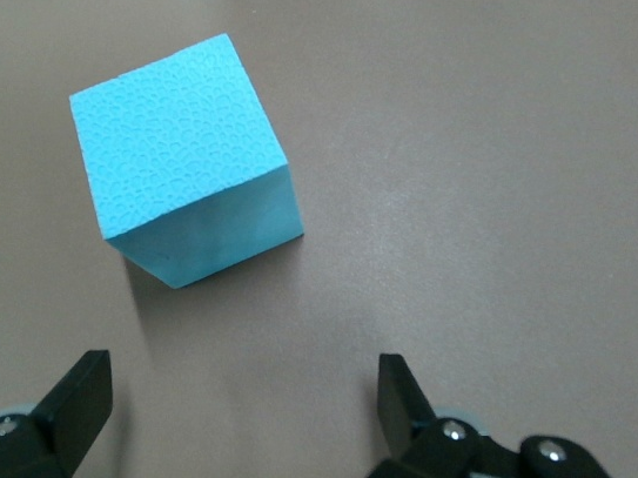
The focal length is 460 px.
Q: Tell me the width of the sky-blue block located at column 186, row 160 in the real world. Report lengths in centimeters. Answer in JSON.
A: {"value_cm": 6.0}
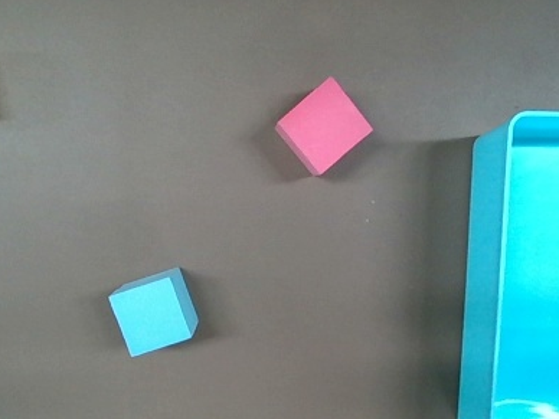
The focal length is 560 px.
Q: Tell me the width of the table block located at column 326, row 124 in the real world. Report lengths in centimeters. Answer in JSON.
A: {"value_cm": 6.6}
